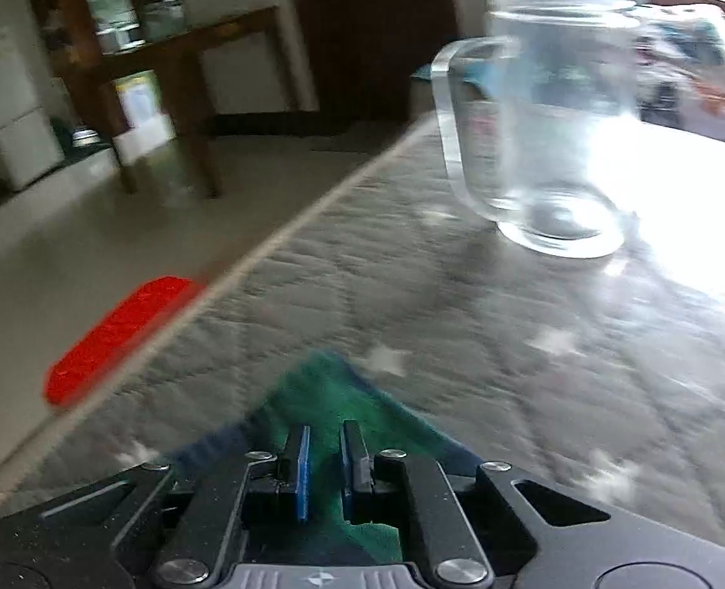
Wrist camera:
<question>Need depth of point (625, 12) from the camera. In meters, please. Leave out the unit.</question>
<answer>0.183</answer>
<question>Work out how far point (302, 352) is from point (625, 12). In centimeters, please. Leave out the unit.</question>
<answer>24.1</answer>
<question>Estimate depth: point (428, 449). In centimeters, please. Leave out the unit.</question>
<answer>16.6</answer>
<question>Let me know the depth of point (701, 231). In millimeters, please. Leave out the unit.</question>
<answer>249</answer>
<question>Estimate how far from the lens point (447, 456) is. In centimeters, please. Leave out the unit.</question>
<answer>16.2</answer>
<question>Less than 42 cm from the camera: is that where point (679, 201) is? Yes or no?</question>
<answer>yes</answer>
